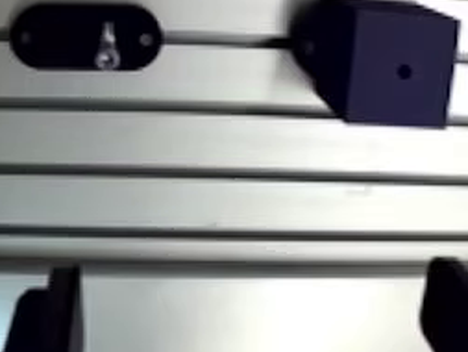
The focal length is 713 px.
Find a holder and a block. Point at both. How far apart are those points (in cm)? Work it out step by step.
Holder: pixel (43, 38), depth ≈ 47.1 cm
Block: pixel (385, 59), depth ≈ 42.5 cm
Offset in the image plane ≈ 22.2 cm
Depth offset = 47.1 - 42.5 = 4.6 cm
Straight-line distance = sqrt(offset in the image plane^2 + depth offset^2) = sqrt(22.2^2 + 4.6^2) = 22.7 cm
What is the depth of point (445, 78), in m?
0.430
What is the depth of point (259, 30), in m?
0.488
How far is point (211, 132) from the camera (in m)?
0.518
